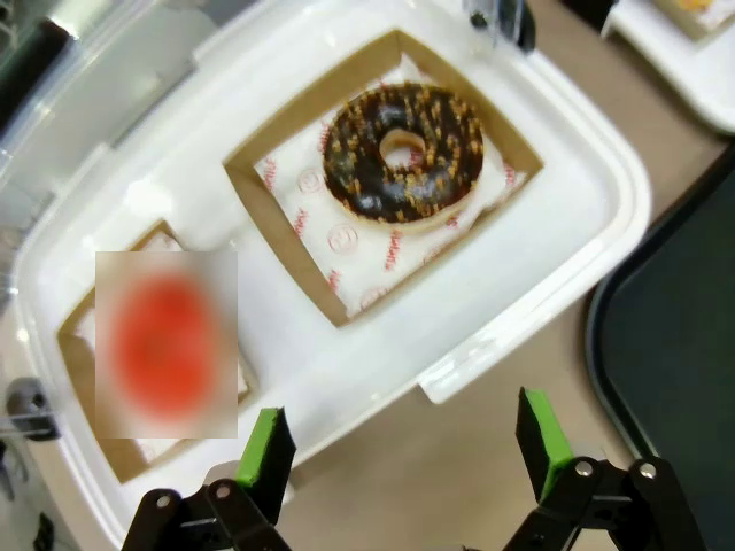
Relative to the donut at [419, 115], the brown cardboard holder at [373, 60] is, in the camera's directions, 2.5 cm to the left, 4.9 cm up and 2.2 cm forward.
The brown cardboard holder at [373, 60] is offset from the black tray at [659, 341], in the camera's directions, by 17.3 cm to the left, 17.8 cm up and 3.4 cm forward.
